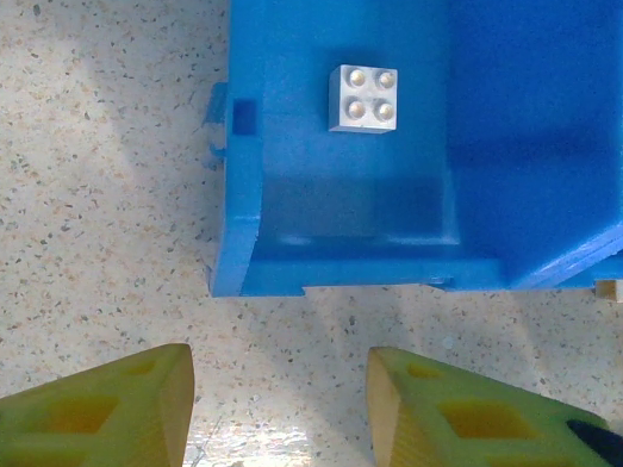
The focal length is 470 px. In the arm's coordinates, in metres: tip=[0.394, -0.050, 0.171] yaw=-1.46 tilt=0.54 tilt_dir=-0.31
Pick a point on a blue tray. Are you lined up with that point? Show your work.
Blue tray: at (512, 178)
Where the gripper would land: (224, 291)
Offset right in the picture ≈ 0.135 m
Offset up in the picture ≈ 0.047 m
Picture right, in the arm's axes = (cos(yaw), sin(yaw)) = (cos(-1.46), sin(-1.46)) = (0.111, -0.994)
Picture up, in the arm's axes = (-sin(yaw), cos(yaw)) = (0.994, 0.111)
Move = offset right * picture right + offset up * picture up = 0.135 * (0.111, -0.994) + 0.047 * (0.994, 0.111) = (0.062, -0.129) m
Goal = tip + move = (0.394, -0.050) + (0.062, -0.129) = (0.456, -0.179) m
Distance to move = sqrt(0.062^2 + (-0.129)^2) = 0.143 m
Lined up (within 0.02 m)? 0.143 >= 0.02, so no
